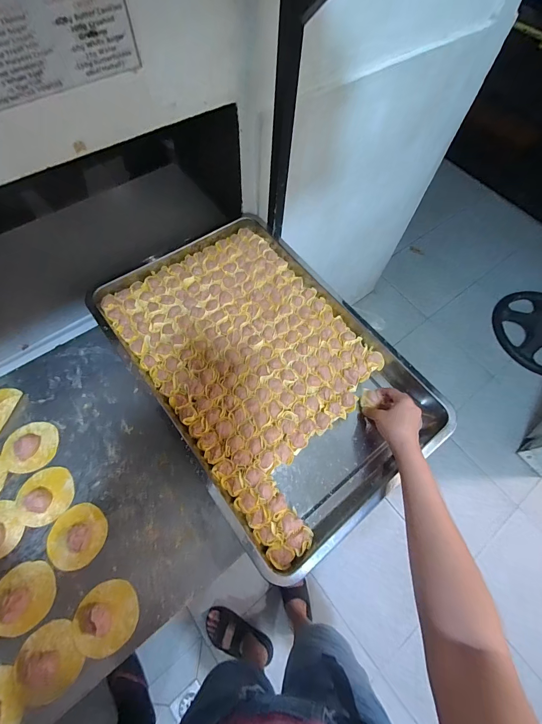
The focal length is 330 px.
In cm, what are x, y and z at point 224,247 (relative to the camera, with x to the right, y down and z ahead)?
(-9.5, -23.7, 67.6)

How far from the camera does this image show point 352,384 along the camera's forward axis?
0.561 m

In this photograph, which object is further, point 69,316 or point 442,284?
point 442,284

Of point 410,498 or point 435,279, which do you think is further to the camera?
point 435,279

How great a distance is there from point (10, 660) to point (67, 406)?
334 mm

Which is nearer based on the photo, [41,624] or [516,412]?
[41,624]

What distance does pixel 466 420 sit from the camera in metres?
1.378

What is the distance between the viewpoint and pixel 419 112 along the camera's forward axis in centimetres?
82.6

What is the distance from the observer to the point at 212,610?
108.2cm

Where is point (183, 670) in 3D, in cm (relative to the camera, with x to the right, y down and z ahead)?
(-27.2, 95.9, 101.5)

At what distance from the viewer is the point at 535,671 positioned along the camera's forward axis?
3.431ft

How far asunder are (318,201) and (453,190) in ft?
5.644

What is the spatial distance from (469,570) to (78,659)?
0.484 metres

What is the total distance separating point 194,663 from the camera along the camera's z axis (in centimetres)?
102.3

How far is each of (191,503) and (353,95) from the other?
0.820 m

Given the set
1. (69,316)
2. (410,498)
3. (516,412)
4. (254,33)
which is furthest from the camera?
(516,412)

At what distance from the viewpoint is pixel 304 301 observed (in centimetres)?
63.0

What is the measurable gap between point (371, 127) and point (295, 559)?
900 millimetres

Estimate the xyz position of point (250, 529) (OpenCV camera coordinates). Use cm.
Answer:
(-2.9, 23.7, 46.1)

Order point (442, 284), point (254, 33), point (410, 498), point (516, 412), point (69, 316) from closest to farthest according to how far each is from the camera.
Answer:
1. point (410, 498)
2. point (254, 33)
3. point (69, 316)
4. point (516, 412)
5. point (442, 284)

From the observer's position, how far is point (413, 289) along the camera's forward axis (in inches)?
66.29

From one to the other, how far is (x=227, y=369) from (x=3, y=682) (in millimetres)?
486

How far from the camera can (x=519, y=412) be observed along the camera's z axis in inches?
54.34
